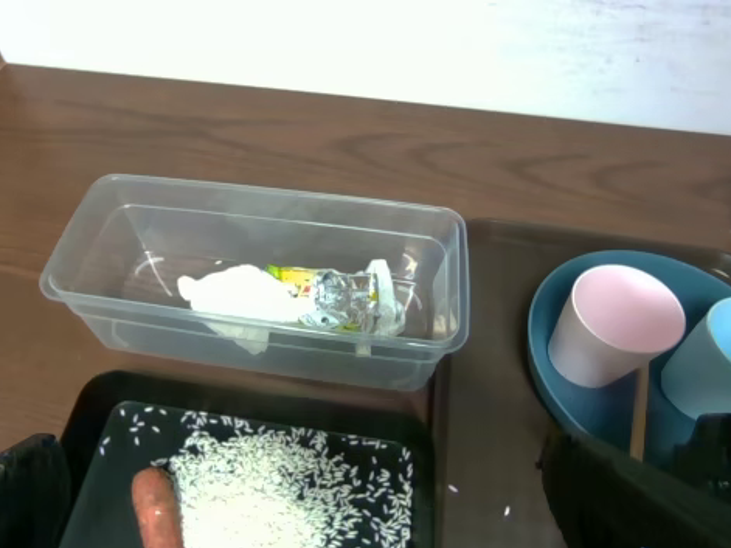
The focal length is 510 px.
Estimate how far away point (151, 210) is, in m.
0.463
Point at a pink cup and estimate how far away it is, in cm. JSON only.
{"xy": [620, 325], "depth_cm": 36.3}
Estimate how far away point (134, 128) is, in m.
0.634
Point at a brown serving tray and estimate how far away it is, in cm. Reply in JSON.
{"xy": [492, 421], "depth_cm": 40.3}
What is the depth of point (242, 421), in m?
0.406
